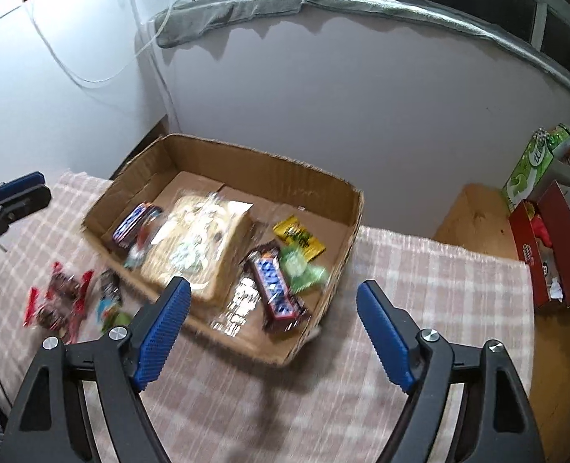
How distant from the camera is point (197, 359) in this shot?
0.202 metres

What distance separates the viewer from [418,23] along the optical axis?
340mm

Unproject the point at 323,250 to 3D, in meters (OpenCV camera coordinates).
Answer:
(0.038, 0.019, 0.251)

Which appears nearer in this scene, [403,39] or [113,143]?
[403,39]

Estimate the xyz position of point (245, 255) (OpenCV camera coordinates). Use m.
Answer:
(-0.037, 0.023, 0.241)

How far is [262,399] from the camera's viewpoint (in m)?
0.182

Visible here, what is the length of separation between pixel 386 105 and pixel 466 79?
22.0 cm

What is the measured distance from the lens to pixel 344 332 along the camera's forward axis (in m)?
0.212

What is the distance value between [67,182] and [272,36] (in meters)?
0.532

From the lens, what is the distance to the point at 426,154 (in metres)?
0.600

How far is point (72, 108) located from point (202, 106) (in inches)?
15.00

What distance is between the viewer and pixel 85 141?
0.437m

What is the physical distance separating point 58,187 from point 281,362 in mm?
504

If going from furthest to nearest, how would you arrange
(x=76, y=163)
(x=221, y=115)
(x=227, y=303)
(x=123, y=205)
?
1. (x=221, y=115)
2. (x=76, y=163)
3. (x=123, y=205)
4. (x=227, y=303)

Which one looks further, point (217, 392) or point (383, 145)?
point (383, 145)

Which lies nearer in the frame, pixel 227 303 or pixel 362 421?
pixel 362 421

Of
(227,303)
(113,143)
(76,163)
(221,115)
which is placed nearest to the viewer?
(227,303)

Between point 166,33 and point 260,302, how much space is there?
67.1 cm

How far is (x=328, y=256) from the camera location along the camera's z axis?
249 mm

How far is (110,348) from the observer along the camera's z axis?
0.199 feet

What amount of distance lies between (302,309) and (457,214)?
0.709m

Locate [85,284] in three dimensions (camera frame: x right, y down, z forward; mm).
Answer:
(-229, 66, 228)

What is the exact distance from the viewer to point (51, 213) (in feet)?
1.028
